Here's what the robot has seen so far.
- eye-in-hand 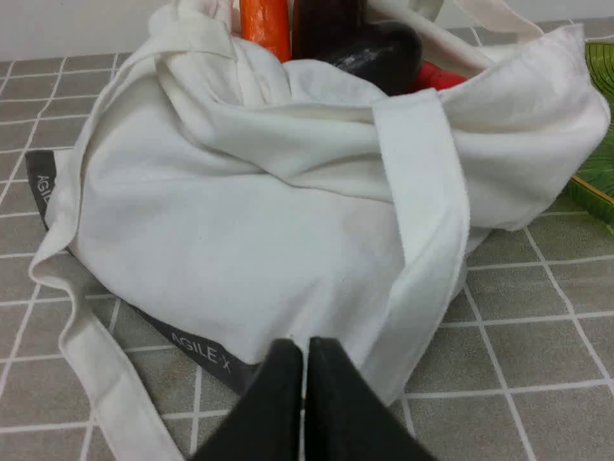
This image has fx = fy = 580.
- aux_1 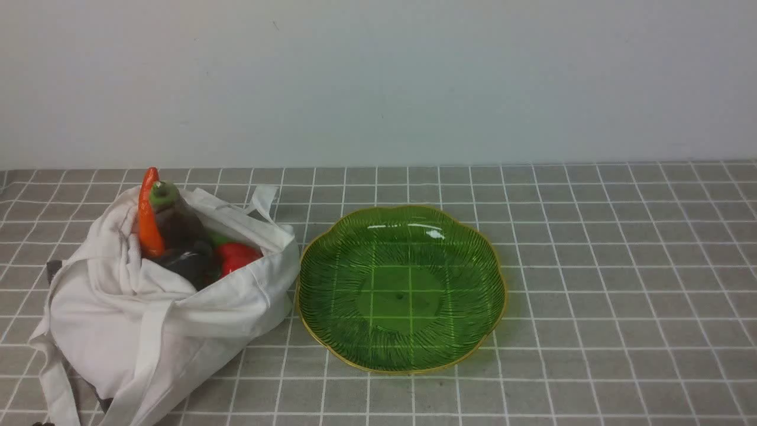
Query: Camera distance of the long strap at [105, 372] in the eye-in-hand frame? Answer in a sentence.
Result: The range from the camera to the long strap at [105, 372] in the eye-in-hand frame is 268 mm.
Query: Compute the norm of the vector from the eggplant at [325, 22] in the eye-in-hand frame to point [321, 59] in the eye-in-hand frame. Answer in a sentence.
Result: Going straight from the eggplant at [325, 22] in the eye-in-hand frame to point [321, 59] in the eye-in-hand frame covers 25 mm.
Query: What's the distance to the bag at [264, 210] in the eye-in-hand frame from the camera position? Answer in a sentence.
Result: The camera sees the bag at [264, 210] in the eye-in-hand frame at a depth of 254 mm.
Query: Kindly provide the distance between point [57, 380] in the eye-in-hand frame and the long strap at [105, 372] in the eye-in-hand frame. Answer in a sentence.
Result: Measured in 3D, the distance from point [57, 380] in the eye-in-hand frame to the long strap at [105, 372] in the eye-in-hand frame is 24 mm.
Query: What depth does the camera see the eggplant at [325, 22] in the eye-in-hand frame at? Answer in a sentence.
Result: The distance between the camera and the eggplant at [325, 22] in the eye-in-hand frame comes out to 298 mm.
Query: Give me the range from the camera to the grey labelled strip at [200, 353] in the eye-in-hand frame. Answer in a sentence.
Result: The grey labelled strip at [200, 353] in the eye-in-hand frame is at a depth of 252 mm.
